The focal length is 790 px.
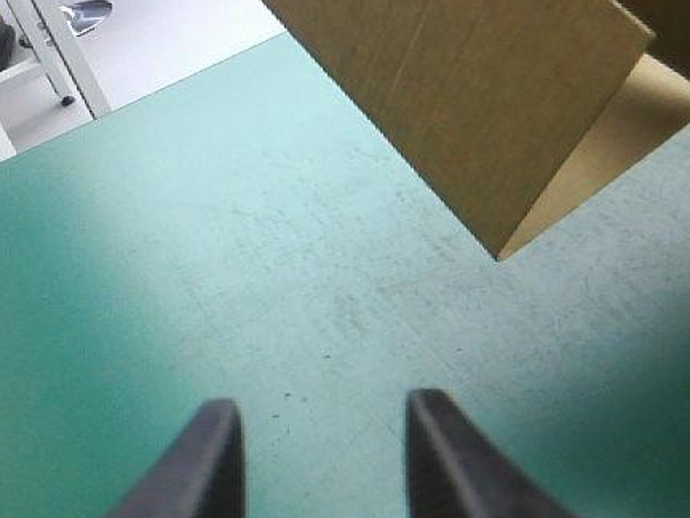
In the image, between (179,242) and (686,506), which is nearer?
(686,506)

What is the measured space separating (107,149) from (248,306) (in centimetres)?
29.0

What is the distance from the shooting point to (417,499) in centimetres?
11.0

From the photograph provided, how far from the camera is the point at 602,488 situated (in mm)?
351

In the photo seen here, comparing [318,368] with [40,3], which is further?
[40,3]

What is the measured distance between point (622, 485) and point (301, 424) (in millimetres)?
156

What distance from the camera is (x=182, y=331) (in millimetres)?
492

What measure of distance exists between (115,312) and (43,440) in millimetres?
102

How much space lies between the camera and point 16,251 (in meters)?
0.61

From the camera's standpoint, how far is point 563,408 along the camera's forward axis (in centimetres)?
38.5

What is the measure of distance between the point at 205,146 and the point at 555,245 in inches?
12.85

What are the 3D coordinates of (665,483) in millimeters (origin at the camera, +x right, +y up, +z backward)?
(136, -95, -347)

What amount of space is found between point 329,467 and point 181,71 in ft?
7.79

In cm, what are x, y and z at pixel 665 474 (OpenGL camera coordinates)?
(13.7, -9.2, -35.0)

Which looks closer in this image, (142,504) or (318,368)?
(142,504)

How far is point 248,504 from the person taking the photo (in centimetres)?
38.4

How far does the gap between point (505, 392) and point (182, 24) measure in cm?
275.3

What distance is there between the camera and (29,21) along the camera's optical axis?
2253 millimetres

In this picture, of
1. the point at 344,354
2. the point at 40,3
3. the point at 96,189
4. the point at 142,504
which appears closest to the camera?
the point at 142,504

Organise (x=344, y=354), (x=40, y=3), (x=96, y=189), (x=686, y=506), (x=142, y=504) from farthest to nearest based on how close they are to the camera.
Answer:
(x=40, y=3)
(x=96, y=189)
(x=344, y=354)
(x=686, y=506)
(x=142, y=504)

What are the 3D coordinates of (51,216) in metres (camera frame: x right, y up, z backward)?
(-0.239, 0.035, -0.637)

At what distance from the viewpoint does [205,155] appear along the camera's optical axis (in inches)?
25.80

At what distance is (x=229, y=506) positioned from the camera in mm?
104
